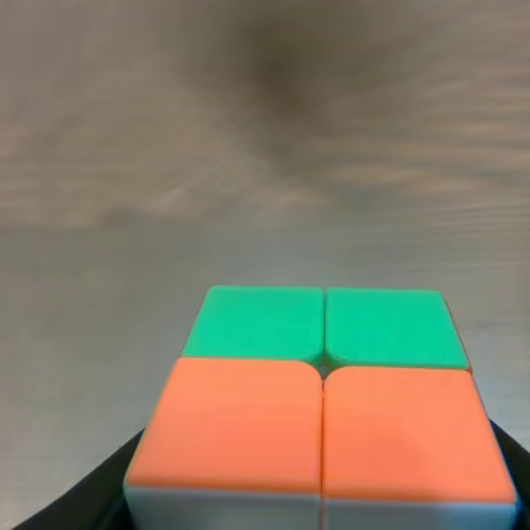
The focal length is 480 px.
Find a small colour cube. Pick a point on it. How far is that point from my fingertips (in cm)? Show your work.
Where the fingertips would meet: pixel (308, 434), depth ~ 9.5 cm
Small colour cube: pixel (223, 476), depth ~ 6.1 cm
Forward = object depth - fingertip depth = 6.1 - 9.5 = -3.4 cm
Right of the fingertips ~ -1.1 cm
Down from the fingertips ~ -0.7 cm
Total distance = sqrt(forward**2 + right**2 + down**2) = sqrt((-3.4)**2 + (-1.1)**2 + (-0.7)**2) = 3.6 cm
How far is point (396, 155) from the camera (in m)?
0.27
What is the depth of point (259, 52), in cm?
26.8
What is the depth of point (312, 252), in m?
0.28
